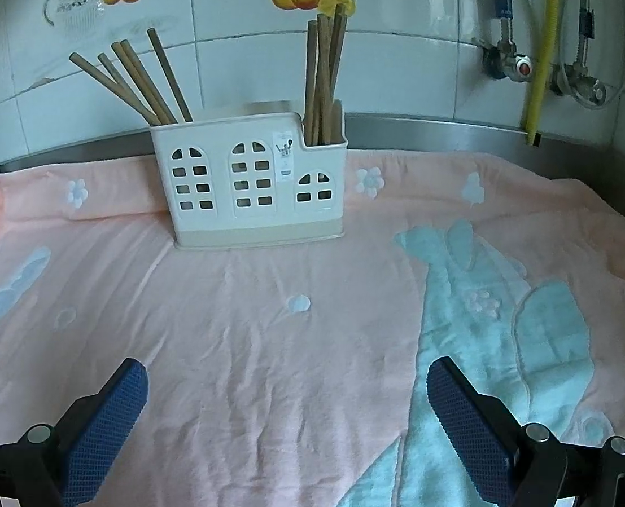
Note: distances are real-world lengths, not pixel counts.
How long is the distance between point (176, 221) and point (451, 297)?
0.966 feet

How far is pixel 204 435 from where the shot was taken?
19.5cm

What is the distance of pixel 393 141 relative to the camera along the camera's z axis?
41.9 centimetres

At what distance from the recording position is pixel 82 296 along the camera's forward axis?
0.997 feet

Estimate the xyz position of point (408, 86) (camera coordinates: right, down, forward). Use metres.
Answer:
(0.127, -0.215, 0.400)

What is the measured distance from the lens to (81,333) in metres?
0.262

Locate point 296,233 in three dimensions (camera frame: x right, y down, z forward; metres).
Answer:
(-0.017, -0.022, 0.377)

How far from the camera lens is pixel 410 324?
27.9 cm

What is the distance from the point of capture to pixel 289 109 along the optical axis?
0.358 m

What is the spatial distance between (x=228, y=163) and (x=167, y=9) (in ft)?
0.797

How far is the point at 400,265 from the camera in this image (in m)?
0.348

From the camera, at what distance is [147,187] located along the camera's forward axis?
1.382ft

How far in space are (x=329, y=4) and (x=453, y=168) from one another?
26.1 cm

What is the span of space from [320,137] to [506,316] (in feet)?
0.799

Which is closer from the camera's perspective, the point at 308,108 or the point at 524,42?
the point at 308,108

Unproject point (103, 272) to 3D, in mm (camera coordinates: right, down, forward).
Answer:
(-234, 20, 339)

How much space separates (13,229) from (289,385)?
53.7 centimetres

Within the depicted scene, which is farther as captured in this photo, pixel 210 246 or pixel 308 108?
pixel 210 246

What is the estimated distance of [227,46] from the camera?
36.8 cm

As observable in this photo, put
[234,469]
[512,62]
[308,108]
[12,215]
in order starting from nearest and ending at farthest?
[234,469] → [308,108] → [512,62] → [12,215]

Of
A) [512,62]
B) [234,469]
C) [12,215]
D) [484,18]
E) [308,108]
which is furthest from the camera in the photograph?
[12,215]

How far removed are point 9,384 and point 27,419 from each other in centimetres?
5.1

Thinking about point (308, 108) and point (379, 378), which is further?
point (308, 108)
